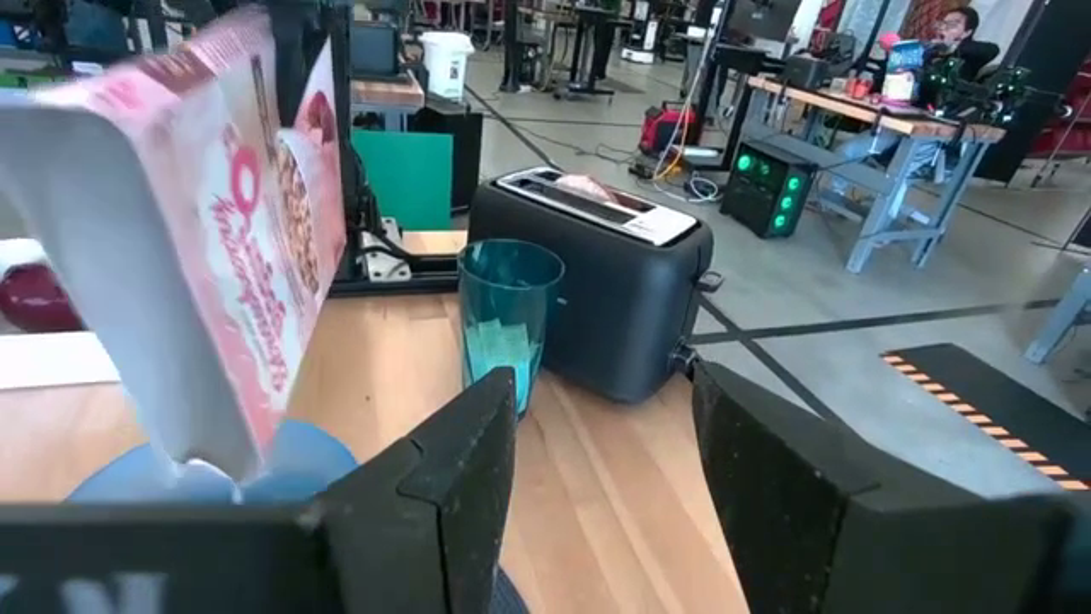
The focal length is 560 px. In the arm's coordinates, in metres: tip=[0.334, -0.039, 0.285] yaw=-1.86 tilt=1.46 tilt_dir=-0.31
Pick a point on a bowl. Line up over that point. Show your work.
Bowl: pixel (103, 474)
Going straight down, the gripper lands: below the image
Offset right in the image: about -0.262 m
Offset up in the image: about 0.166 m
Image right, in the arm's axes = (cos(yaw), sin(yaw)) = (cos(-1.86), sin(-1.86)) = (-0.285, -0.958)
Image up, in the arm's axes = (-sin(yaw), cos(yaw)) = (0.958, -0.285)
Move = offset right * image right + offset up * image up = -0.262 * (-0.285, -0.958) + 0.166 * (0.958, -0.285) = (0.234, 0.204) m
New position = tip + move = (0.334, -0.039) + (0.234, 0.204) = (0.568, 0.165) m
Length of the move = sqrt(0.234^2 + 0.204^2) = 0.310 m
Already lined up (within 0.02 m)? 0.310 >= 0.02, so no
